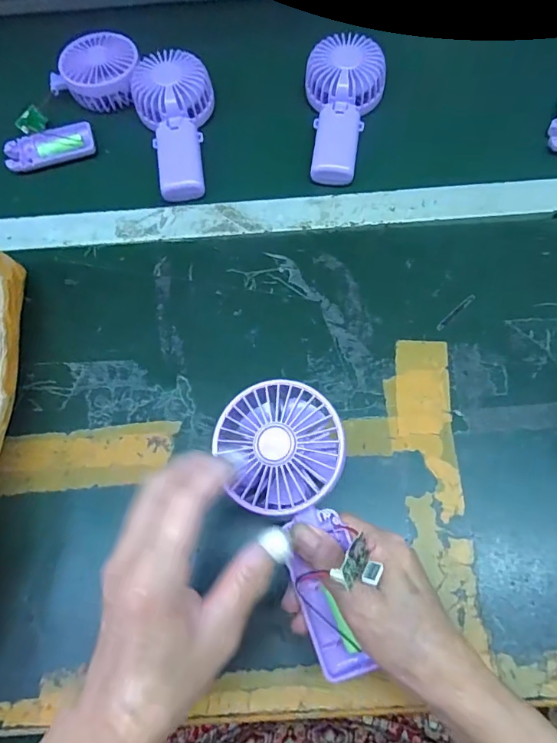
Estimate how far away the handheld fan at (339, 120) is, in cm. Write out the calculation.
Endpoints: (345, 32), (345, 186)
Physical size ≈ 16.2 cm
Apparent size = 186 − 32 = 154 px
Focal length ≈ 470 px
Distance from the camera = focal length × physical size ÷ apparent size = 470 × 16.2 ÷ 154 = 49.4 cm
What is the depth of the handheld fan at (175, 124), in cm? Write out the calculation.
Endpoints: (158, 51), (201, 198)
Physical size ≈ 16.3 cm
Apparent size = √((201 − 158)² + (198 − 51)²) = 153 px
Distance from the camera = focal length × physical size ÷ apparent size = 470 × 16.3 ÷ 153 = 50.1 cm
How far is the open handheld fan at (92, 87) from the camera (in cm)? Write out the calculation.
Endpoints: (117, 33), (25, 173)
Physical size ≈ 18.5 cm
Apparent size = √((117 − 25)² + (173 − 33)²) = 168 px
Distance from the camera = focal length × physical size ÷ apparent size = 470 × 18.5 ÷ 168 = 51.8 cm
